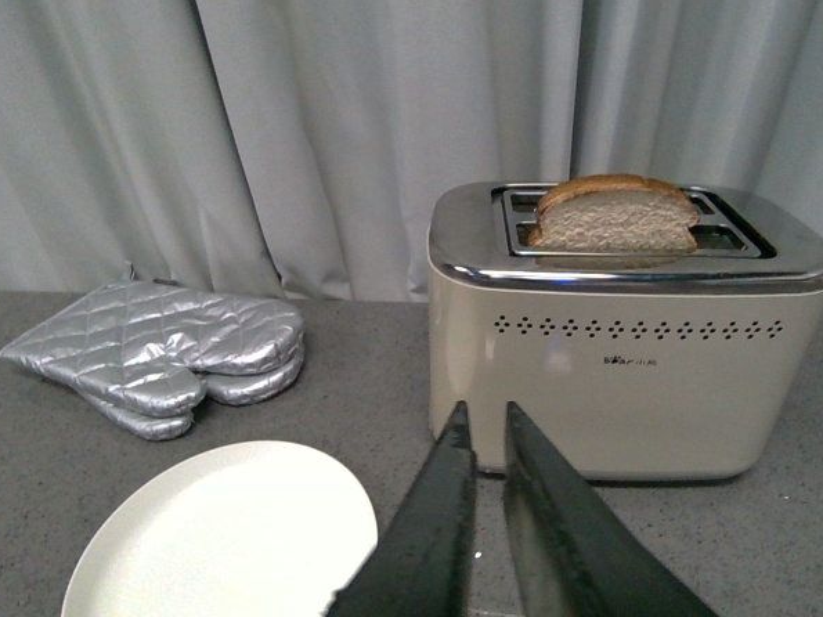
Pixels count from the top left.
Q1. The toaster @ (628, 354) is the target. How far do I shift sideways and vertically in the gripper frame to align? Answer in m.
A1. 0.115 metres right / 0.134 metres down.

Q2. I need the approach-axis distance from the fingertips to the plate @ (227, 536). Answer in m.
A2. 0.166 metres.

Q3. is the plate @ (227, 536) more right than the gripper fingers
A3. No.

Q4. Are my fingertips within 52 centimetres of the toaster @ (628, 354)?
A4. Yes.

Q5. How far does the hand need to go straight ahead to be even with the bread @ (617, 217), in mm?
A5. 233 millimetres.

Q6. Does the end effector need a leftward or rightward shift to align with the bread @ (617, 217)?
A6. Right.

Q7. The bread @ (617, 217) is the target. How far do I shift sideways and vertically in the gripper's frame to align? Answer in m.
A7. 0.105 metres right / 0.058 metres down.

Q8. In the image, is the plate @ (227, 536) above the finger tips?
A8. No.

